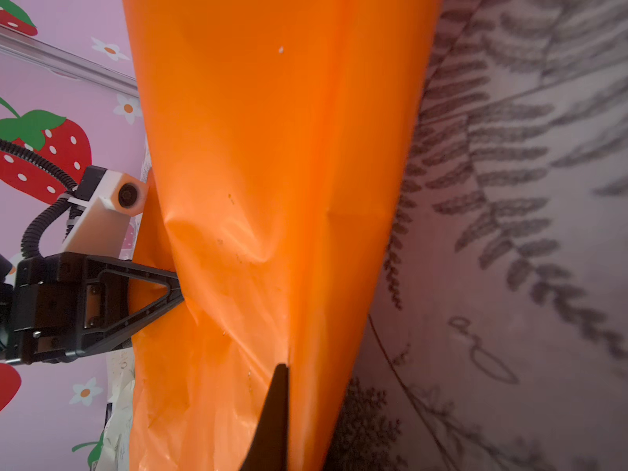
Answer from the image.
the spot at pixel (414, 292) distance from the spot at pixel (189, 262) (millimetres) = 109
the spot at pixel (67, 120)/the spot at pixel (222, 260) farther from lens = spot at pixel (67, 120)
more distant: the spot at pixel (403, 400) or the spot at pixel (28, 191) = spot at pixel (28, 191)
